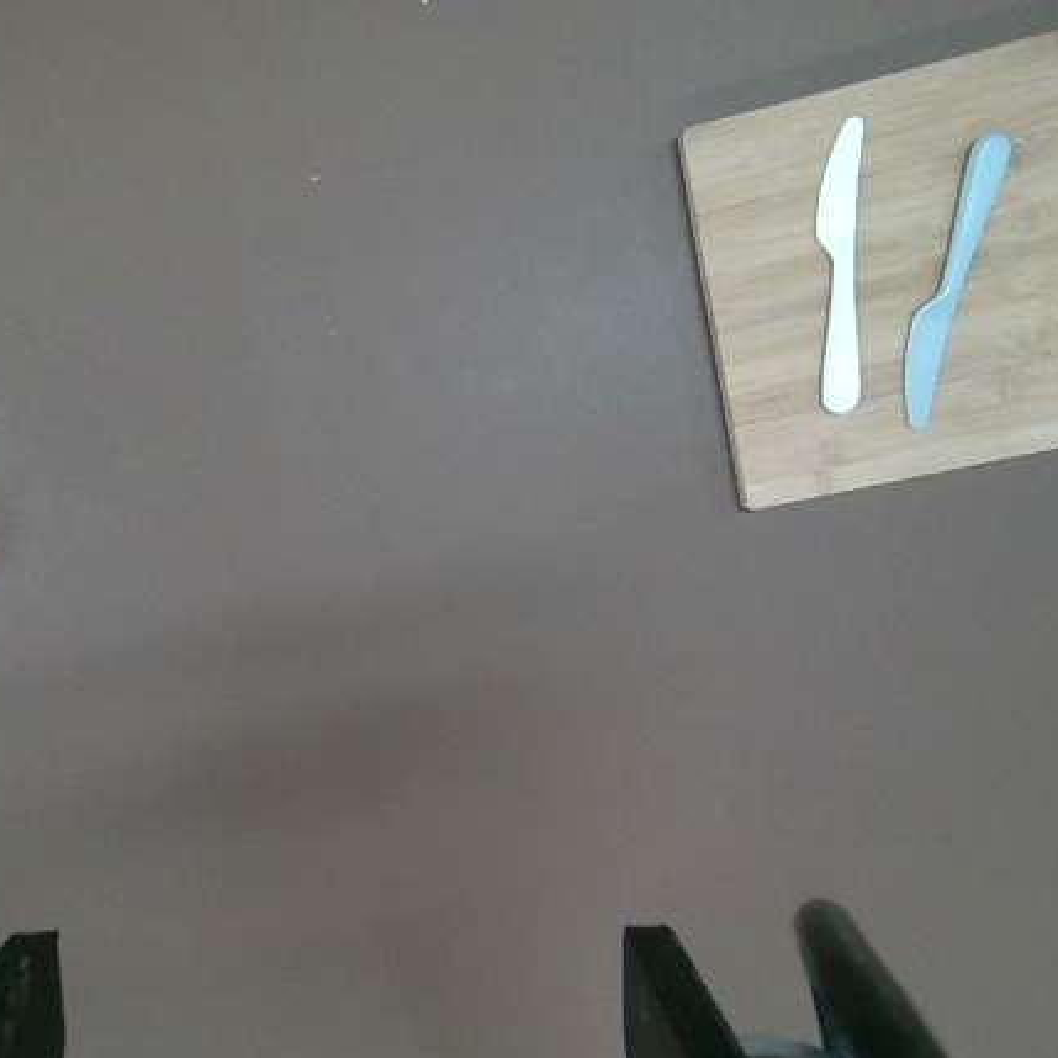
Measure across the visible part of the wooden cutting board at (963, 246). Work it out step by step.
Real size ≈ 24.0 cm
Opposite edges: (928, 68), (1006, 458)
Size in pixels = √((1006 - 928)² + (458 - 68)²) = 398 px
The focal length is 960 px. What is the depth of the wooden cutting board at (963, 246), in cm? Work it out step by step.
Depth = focal length · real size / size in pixels = 960 · 24.0 / 398 = 57.9 cm
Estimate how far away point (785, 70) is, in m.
0.58
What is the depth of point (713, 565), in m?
0.63
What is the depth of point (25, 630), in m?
0.69
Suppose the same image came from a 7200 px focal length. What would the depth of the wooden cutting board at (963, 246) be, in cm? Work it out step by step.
Depth = focal length · real size / size in pixels = 7200 · 24.0 / 398 = 434.2 cm
